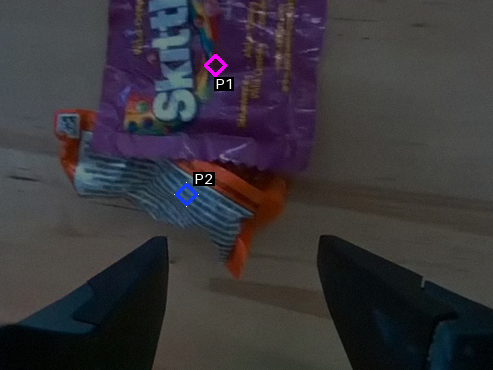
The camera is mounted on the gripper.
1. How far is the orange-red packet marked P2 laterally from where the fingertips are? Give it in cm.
2.0cm to the left
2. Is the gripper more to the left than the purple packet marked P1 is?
nope
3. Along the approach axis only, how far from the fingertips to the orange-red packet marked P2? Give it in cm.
1.0cm
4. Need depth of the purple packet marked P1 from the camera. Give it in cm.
11.5cm
